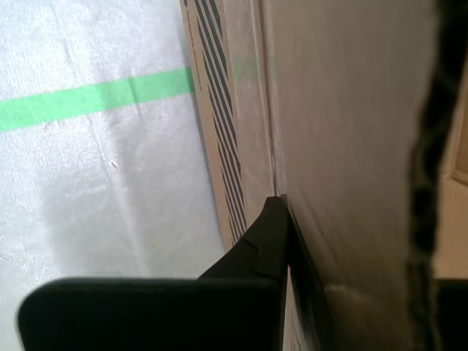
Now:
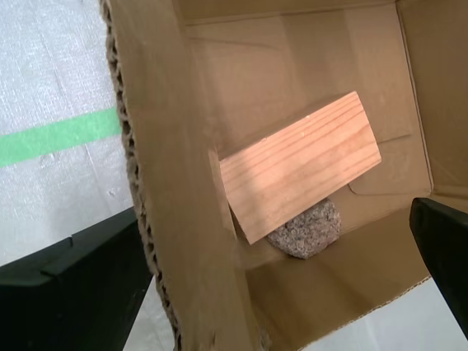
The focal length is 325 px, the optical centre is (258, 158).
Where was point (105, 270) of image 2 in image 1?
on the gripper
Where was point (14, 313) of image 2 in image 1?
on the gripper
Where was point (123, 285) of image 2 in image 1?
on the gripper
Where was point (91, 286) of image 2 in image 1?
on the gripper
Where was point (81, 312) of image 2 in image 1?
on the gripper
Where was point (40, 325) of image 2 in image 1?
on the gripper
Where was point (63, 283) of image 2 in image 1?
on the gripper
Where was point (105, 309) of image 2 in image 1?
on the gripper
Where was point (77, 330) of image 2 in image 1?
on the gripper
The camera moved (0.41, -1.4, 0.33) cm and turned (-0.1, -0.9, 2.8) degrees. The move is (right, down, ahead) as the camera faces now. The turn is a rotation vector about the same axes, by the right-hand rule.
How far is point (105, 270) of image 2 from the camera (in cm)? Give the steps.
In image 1: it moves with the camera, so can't triangulate
Estimated depth: about 7.1 cm
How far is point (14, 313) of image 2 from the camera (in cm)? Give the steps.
In image 1: it moves with the camera, so can't triangulate
Estimated depth: about 4.8 cm
